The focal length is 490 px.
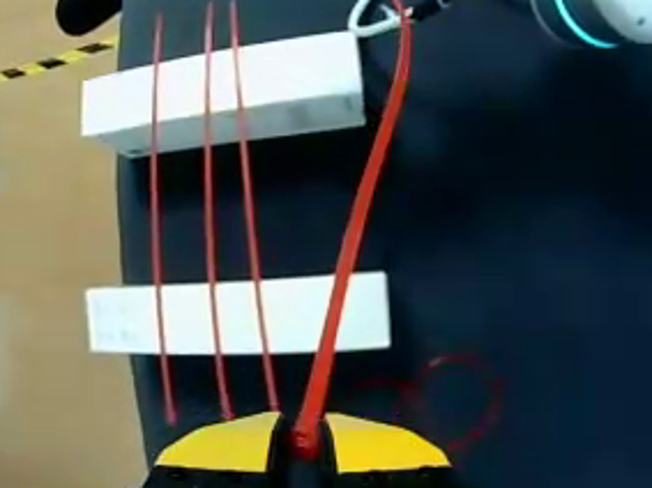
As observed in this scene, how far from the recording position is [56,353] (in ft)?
4.490

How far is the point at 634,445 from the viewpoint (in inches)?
18.30

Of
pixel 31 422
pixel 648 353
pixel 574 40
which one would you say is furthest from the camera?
pixel 31 422

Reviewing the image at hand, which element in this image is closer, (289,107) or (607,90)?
(289,107)

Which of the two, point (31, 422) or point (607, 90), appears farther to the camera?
point (31, 422)

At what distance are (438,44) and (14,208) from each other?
149.3cm

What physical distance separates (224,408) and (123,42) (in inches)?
18.44

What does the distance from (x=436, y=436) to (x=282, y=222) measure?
0.950 feet

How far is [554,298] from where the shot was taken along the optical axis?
0.487 m

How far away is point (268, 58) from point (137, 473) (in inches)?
54.19

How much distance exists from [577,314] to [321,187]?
0.315 m

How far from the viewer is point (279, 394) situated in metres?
0.511

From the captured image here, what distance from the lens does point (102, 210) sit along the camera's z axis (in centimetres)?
137.0

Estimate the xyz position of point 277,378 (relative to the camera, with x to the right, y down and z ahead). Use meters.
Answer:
(-0.051, 0.146, 0.513)

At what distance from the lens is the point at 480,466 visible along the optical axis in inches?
19.23

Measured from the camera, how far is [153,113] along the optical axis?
425mm

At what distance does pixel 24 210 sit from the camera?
4.618 ft

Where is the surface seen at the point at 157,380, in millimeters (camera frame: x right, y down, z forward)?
(-193, 162, 529)

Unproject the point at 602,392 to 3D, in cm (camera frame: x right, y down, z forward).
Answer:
(31.4, 17.4, 47.4)

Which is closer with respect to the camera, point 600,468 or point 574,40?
point 574,40

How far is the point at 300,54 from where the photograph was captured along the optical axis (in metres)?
0.414

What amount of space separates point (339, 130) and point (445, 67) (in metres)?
0.140

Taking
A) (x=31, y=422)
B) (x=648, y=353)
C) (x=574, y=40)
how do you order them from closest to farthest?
(x=574, y=40) < (x=648, y=353) < (x=31, y=422)
